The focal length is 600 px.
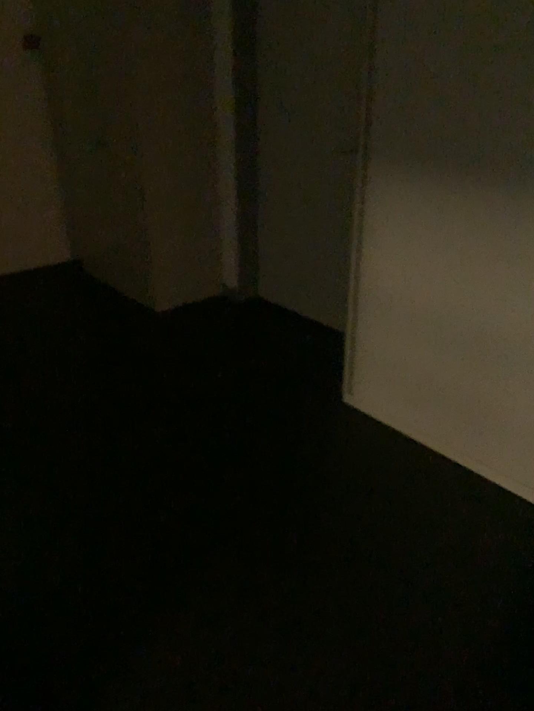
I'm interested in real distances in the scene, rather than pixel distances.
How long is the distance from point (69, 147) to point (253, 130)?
1370 millimetres

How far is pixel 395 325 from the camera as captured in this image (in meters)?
2.38

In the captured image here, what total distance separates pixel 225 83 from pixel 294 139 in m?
0.54

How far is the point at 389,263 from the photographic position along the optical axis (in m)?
2.31

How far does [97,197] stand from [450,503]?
9.54ft

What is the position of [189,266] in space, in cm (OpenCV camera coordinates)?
(-48, -51, 378)

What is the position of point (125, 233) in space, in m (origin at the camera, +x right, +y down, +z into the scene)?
(-0.87, -0.71, 3.72)

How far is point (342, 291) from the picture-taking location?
334 centimetres

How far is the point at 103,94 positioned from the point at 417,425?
254cm

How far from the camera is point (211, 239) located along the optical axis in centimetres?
380

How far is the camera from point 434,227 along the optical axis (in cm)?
209

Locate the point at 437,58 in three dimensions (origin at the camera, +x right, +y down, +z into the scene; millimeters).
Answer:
(543, -922, 1907)

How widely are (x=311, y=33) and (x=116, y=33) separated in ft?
3.36

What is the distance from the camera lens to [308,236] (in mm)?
3400

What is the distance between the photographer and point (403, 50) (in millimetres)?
1998

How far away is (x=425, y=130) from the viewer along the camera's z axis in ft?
6.59

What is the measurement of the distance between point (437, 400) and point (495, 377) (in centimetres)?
29

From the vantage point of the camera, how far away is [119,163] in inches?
139
